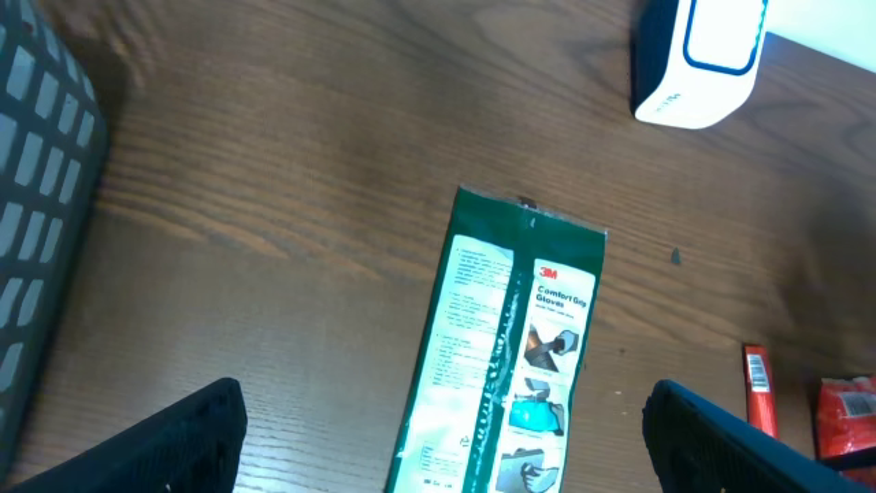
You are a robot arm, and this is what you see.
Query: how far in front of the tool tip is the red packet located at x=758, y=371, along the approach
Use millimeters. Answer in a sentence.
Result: I'd say 246mm.
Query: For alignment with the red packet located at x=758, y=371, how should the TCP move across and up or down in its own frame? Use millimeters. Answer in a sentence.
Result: The gripper should go 295mm right and 212mm down.
